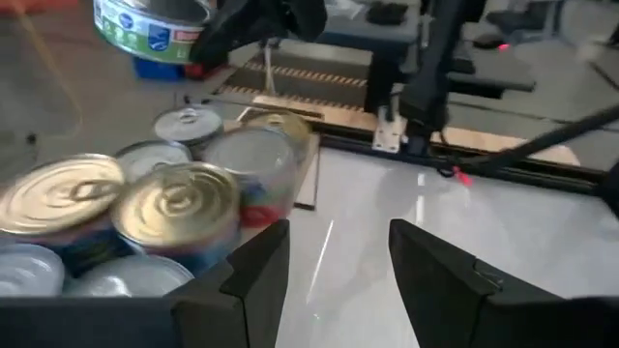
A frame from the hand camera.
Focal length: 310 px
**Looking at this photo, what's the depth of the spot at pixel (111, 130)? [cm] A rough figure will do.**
216

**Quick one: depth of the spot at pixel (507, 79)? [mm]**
842

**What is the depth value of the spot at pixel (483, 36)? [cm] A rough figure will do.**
107

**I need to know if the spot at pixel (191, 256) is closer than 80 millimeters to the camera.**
No

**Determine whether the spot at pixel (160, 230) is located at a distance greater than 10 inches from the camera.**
No

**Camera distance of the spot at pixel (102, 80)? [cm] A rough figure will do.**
275

